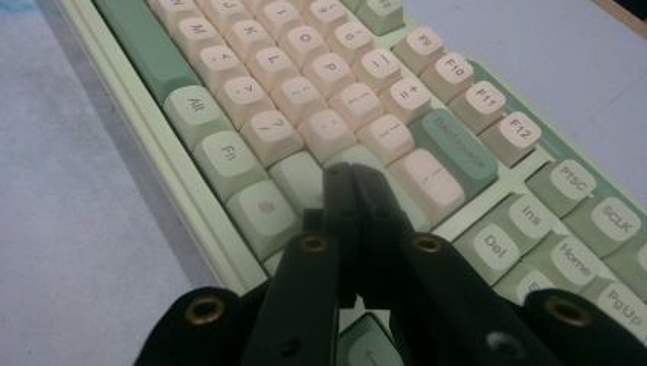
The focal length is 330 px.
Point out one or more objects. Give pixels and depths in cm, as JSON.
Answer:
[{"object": "Backspace key", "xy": [455, 150], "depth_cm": 12.6}]

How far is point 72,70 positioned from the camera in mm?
148

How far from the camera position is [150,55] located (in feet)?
0.414

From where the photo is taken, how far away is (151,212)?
4.89 inches

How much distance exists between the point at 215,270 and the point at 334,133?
0.063m

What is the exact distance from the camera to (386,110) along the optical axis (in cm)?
13.6

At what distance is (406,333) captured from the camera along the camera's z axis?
7.0 centimetres

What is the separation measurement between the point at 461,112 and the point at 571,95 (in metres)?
0.141

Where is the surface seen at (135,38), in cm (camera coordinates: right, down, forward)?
(-7.3, -5.6, 12.9)

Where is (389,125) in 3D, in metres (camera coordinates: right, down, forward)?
(0.026, -0.022, 0.129)

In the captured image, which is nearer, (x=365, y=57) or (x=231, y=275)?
(x=231, y=275)

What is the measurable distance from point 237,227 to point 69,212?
6.4 cm

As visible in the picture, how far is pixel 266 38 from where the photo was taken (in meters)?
0.141

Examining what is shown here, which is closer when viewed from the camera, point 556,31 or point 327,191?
point 327,191

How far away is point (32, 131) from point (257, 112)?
0.091m

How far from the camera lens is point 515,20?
255mm

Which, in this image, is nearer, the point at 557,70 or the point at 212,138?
the point at 212,138

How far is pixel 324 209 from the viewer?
0.082 meters
